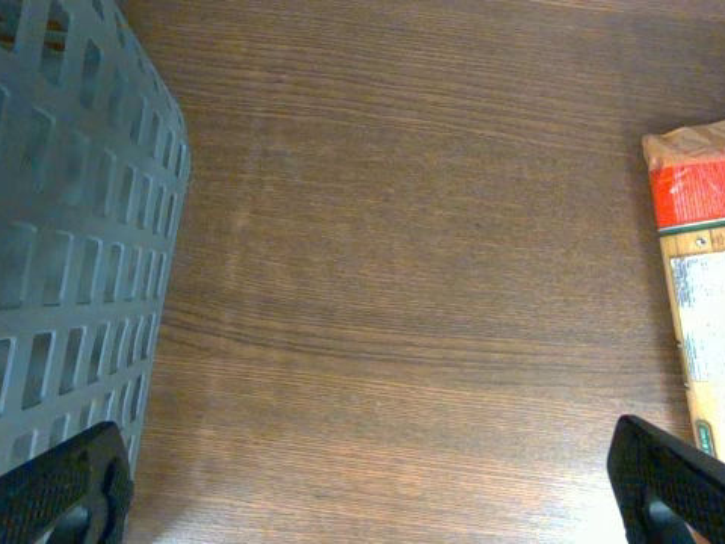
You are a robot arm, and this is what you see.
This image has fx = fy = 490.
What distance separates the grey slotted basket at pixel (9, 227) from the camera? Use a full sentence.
From the viewpoint of this photo, the grey slotted basket at pixel (9, 227) is 17 cm away.
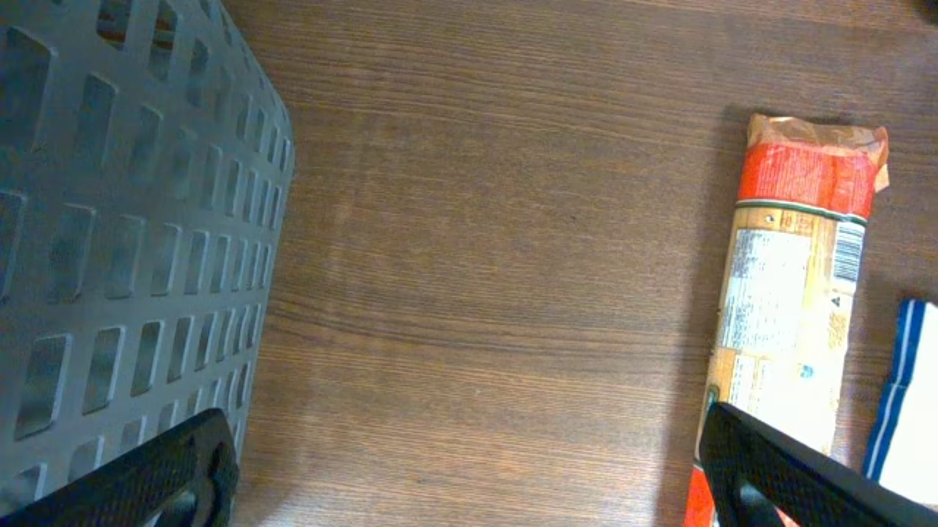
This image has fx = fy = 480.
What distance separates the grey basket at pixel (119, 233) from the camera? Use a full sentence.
From the viewpoint of this photo, the grey basket at pixel (119, 233) is 17 cm away.
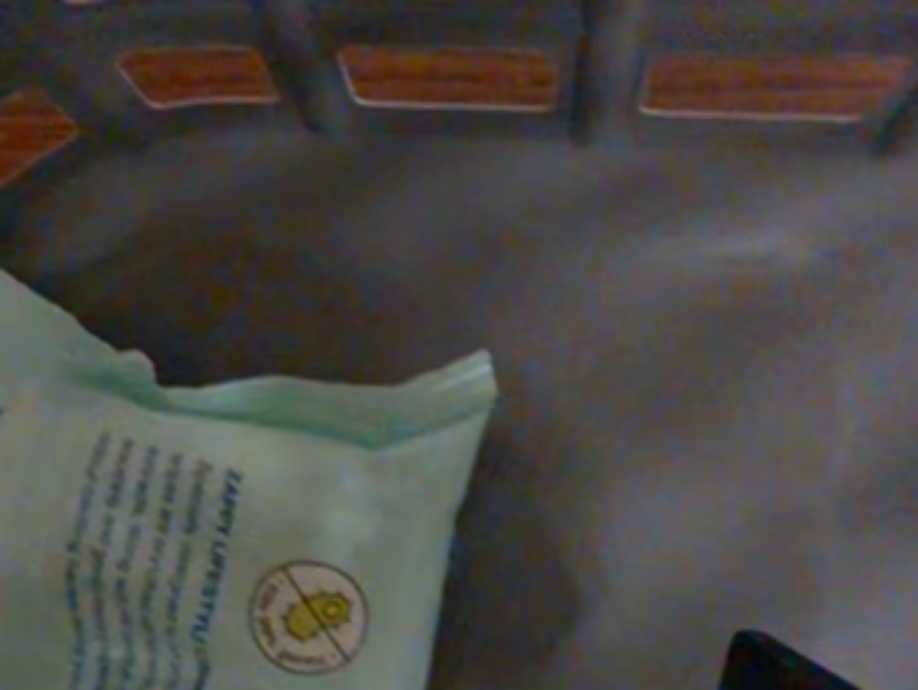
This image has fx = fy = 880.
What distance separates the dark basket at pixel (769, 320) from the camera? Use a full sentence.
From the viewpoint of this photo, the dark basket is 11 cm away.
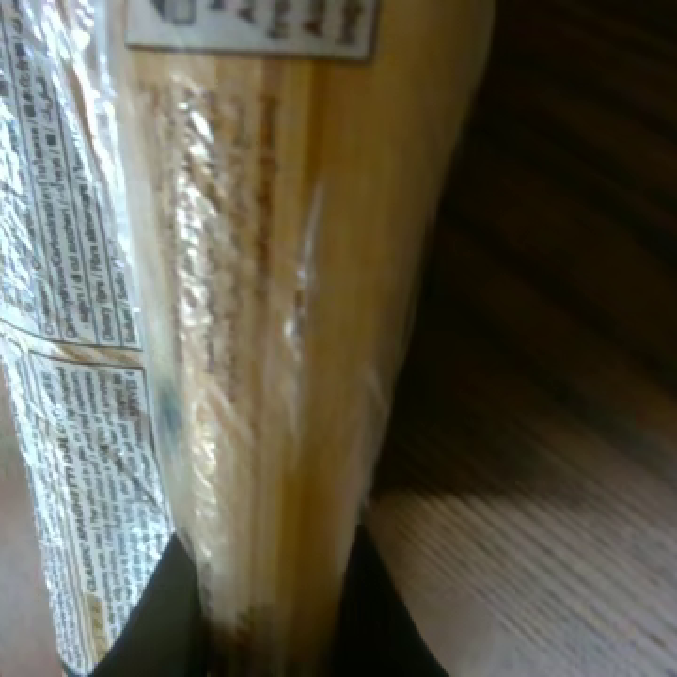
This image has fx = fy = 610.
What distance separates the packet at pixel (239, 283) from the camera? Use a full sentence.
From the viewpoint of this photo, the packet at pixel (239, 283) is 6 cm away.
